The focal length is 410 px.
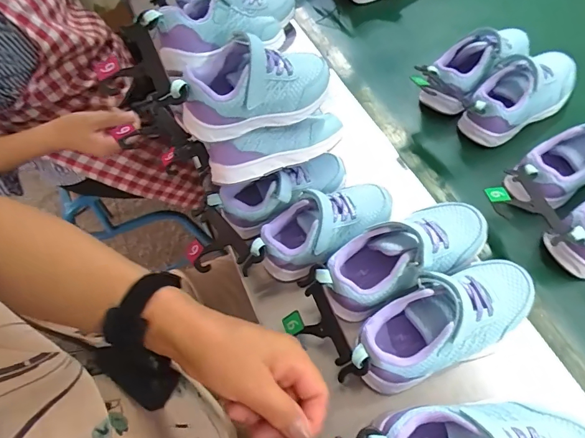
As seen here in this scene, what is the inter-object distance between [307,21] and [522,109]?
1.253 ft

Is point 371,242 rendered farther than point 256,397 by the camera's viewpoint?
Yes

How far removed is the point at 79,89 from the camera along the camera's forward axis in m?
0.66

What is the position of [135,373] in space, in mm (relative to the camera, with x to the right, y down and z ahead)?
(-127, 125, 328)

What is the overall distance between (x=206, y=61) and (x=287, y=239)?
0.20 meters

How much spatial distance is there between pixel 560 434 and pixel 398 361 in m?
0.13

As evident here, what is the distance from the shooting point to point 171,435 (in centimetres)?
37.3

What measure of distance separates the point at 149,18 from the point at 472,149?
42.8cm

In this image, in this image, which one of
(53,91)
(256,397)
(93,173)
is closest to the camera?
(256,397)

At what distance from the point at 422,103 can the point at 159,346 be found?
1.560 feet

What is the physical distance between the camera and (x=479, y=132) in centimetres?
52.2

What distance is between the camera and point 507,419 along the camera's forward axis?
314mm

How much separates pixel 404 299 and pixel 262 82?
9.25 inches

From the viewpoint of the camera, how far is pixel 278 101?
0.39 m

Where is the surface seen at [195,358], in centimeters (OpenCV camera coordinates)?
(-7.1, 10.1, 29.7)

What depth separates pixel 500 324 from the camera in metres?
0.36

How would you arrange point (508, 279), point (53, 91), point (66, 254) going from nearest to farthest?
point (66, 254) → point (508, 279) → point (53, 91)

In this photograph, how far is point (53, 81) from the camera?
628 mm

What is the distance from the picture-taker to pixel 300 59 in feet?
1.33

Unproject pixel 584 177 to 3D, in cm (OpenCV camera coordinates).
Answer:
(31.7, -4.6, 44.3)

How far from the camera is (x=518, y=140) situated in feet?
1.78

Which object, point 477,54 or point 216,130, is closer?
point 216,130

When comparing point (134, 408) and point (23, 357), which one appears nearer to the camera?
point (23, 357)
